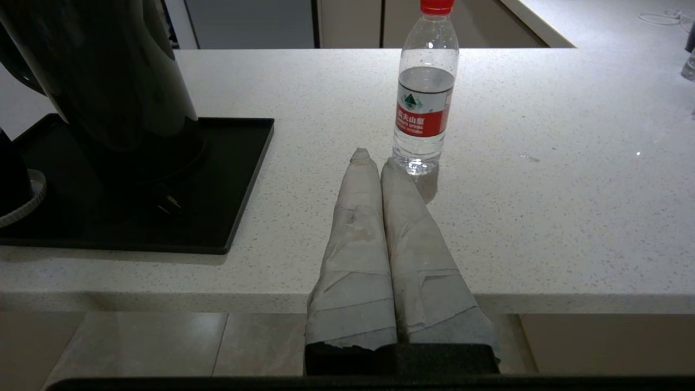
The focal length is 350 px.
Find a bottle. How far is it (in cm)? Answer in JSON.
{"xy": [428, 67], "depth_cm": 35.4}
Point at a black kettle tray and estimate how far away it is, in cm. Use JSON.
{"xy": [80, 219], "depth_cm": 39.5}
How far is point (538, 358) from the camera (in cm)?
100.9
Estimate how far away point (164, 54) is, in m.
0.370
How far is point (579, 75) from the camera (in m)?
0.632
